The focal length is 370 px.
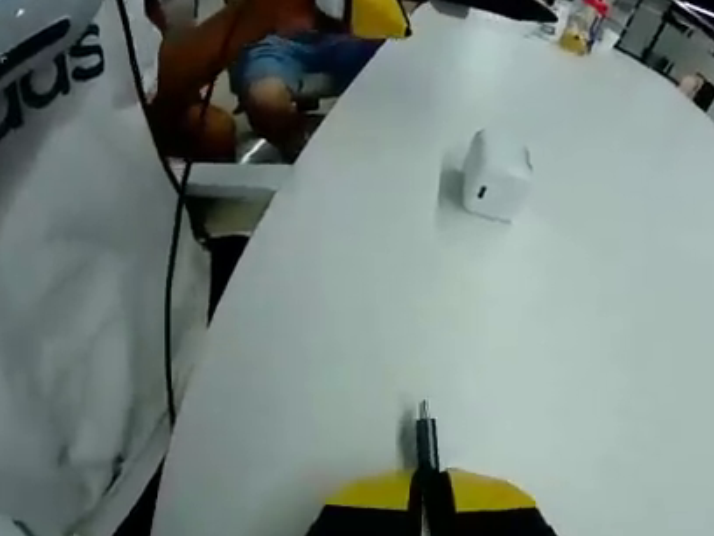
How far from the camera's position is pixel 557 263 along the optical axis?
0.20 m

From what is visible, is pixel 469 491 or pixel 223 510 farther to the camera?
pixel 223 510

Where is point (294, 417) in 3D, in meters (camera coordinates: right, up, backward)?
(-0.025, -0.056, -0.132)

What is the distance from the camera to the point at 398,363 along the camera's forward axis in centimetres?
15.0

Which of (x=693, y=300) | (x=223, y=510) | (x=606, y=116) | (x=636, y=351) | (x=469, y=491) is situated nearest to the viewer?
(x=469, y=491)

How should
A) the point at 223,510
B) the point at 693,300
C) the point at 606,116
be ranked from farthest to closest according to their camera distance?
the point at 606,116
the point at 693,300
the point at 223,510

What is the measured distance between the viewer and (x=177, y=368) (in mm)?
338

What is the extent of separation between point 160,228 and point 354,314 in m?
0.25

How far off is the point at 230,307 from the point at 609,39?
1713 millimetres

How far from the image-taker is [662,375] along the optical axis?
150 mm

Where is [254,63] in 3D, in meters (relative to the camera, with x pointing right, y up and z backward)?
(-0.300, 0.551, -0.867)

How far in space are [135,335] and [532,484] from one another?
0.32 meters

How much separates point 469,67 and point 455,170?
0.27 metres

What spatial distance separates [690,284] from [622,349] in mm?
129

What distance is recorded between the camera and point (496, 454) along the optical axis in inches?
4.91

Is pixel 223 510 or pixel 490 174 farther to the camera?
pixel 490 174

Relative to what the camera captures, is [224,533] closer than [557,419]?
Yes

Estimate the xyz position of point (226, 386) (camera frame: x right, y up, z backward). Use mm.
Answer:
(-54, -45, -138)

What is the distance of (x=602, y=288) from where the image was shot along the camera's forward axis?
188mm

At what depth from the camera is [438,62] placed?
16.10 inches

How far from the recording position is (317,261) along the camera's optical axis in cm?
18.1

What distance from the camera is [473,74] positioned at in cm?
39.7

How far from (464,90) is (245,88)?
0.72m
